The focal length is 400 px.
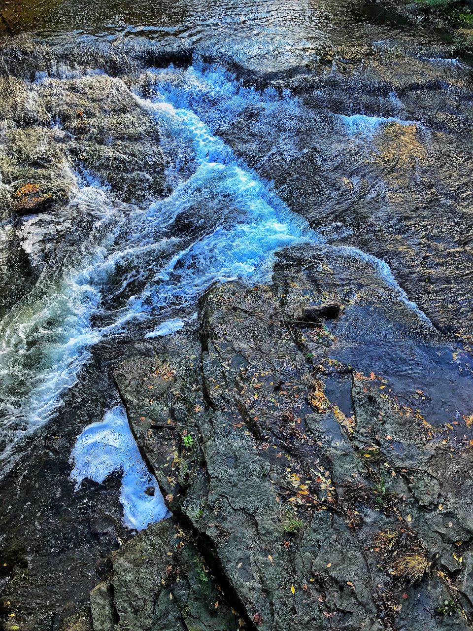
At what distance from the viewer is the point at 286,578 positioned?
409cm

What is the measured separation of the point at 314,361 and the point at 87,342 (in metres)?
4.08

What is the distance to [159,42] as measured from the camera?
13852 mm

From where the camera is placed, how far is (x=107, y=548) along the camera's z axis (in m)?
5.14

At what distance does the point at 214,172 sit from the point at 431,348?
7.15 m

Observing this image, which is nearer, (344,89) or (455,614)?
(455,614)

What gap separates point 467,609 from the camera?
12.8 ft

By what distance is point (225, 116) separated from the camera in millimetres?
12031

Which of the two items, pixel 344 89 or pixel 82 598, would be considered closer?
pixel 82 598

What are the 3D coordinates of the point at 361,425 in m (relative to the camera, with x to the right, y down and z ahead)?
(1.72, 1.52, 5.45)

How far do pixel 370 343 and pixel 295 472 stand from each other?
2683mm

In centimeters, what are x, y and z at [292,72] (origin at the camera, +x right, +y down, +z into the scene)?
(176, -762, 1242)

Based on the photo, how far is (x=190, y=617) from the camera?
408cm

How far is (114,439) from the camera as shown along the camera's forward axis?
6098 millimetres

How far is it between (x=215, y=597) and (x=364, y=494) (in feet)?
6.57

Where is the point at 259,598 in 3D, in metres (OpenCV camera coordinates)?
(0.23, 2.83, 3.96)

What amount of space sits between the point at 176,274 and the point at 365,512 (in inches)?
225

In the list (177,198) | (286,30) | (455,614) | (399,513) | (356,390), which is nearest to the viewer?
(455,614)

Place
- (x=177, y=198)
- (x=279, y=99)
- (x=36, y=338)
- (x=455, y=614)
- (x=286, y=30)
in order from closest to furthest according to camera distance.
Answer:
(x=455, y=614), (x=36, y=338), (x=177, y=198), (x=279, y=99), (x=286, y=30)

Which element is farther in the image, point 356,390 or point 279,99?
point 279,99

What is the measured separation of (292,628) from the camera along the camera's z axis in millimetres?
3766

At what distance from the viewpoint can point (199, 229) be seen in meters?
9.30

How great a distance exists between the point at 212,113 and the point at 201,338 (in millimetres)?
8562
